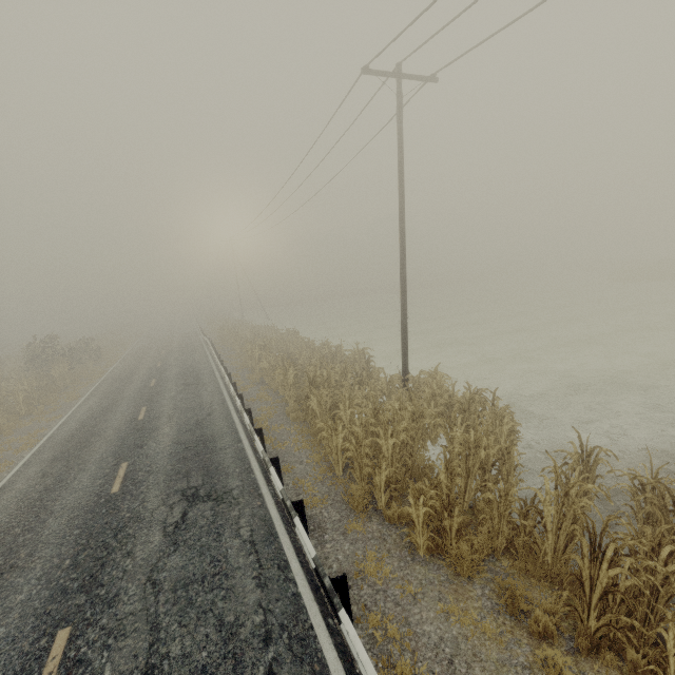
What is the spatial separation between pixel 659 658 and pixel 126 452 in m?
13.2

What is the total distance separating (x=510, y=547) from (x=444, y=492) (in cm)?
143

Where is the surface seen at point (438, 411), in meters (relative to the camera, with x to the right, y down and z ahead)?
(3.06, 2.26, 10.26)

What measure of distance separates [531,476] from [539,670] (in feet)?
15.9

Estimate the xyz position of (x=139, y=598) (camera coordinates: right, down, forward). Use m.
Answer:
(-3.39, 4.48, 5.79)

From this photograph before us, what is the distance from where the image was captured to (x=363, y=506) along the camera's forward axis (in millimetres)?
7758

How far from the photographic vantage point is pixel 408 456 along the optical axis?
897 centimetres

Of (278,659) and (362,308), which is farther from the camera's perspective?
(362,308)

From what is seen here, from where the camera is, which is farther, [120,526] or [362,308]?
[362,308]

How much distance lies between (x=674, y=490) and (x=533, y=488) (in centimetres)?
277

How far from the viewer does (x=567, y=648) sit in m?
4.54

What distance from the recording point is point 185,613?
544 centimetres

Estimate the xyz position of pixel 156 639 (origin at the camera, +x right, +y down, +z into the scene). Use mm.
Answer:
(-2713, 4533, 5062)

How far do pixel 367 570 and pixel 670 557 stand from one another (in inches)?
170

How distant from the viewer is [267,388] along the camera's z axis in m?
17.4

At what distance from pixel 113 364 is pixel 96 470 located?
22817 mm

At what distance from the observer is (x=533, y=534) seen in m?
5.61

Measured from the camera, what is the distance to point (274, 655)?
4707 mm

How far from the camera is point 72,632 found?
5.33 metres

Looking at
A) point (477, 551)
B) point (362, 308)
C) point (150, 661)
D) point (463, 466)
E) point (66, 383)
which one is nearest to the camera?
point (150, 661)

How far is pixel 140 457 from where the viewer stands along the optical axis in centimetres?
1096

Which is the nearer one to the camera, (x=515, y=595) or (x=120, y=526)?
(x=515, y=595)

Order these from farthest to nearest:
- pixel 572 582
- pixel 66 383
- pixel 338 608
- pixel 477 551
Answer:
pixel 66 383 → pixel 477 551 → pixel 572 582 → pixel 338 608
